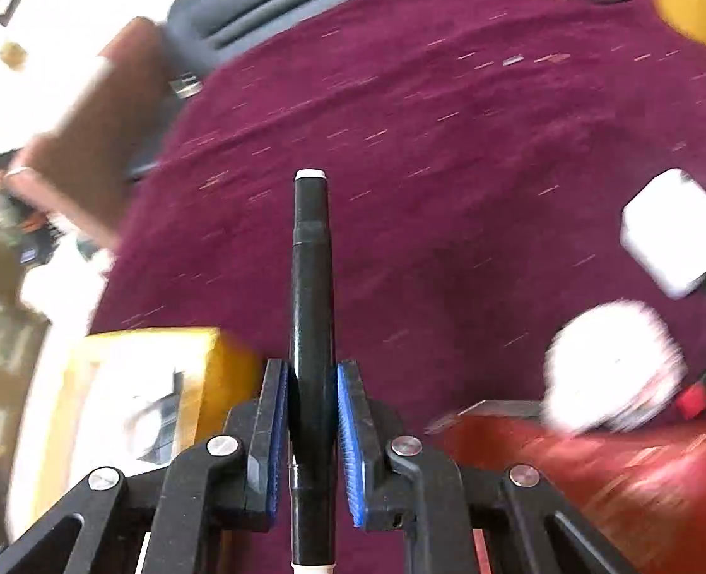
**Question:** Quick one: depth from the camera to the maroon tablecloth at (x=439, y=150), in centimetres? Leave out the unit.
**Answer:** 24.6

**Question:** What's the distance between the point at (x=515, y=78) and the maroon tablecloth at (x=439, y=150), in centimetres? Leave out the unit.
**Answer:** 8.9

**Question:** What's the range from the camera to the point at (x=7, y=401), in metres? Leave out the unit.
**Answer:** 1.930

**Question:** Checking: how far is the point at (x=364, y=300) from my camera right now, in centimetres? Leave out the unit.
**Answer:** 22.5

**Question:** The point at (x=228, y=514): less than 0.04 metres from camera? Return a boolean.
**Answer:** false

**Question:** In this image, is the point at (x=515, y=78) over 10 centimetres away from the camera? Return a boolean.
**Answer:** true

